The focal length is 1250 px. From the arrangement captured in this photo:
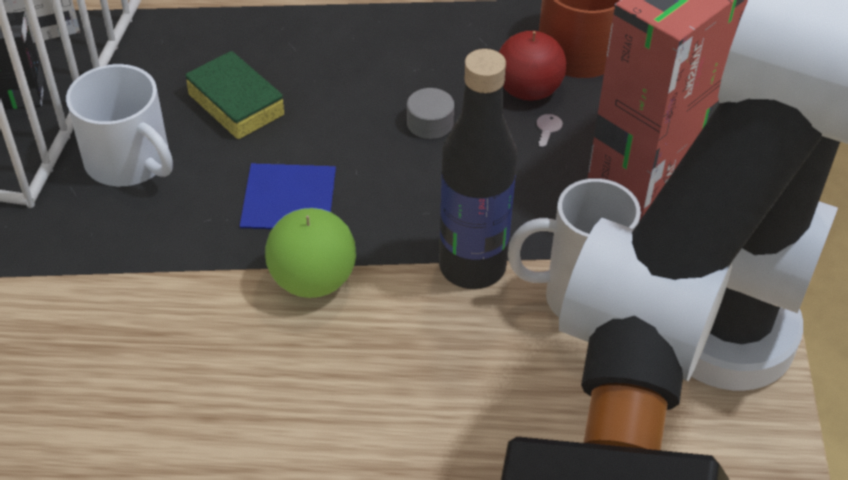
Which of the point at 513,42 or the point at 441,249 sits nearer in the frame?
the point at 441,249

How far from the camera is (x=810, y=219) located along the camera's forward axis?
2.950 feet

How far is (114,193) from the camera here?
1.15m

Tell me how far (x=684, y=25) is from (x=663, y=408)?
322mm

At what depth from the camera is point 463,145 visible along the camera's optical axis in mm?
972

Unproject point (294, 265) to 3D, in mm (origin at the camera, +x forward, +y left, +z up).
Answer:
(1027, 106, -21)

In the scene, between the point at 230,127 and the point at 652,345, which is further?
the point at 230,127

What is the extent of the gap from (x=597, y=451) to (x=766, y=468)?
9.38 inches

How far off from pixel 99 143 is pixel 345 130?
0.23 meters

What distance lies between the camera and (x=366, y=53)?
4.231 feet

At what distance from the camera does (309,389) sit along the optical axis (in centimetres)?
101.3

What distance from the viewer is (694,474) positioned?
763 millimetres

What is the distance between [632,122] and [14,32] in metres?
0.58

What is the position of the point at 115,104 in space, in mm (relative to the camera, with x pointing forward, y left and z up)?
(1185, 293, 129)

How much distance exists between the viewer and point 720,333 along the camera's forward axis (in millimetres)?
1003

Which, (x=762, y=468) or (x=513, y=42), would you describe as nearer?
(x=762, y=468)

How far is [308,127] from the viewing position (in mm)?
1215
